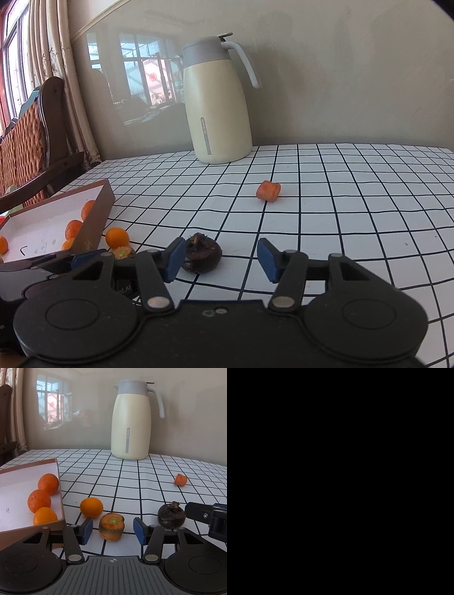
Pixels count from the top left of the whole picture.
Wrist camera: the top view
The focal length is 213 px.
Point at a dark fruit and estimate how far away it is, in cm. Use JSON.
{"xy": [203, 256], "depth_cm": 18.8}
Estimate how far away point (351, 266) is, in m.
0.073
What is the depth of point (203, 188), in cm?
36.0
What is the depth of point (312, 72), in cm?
40.2
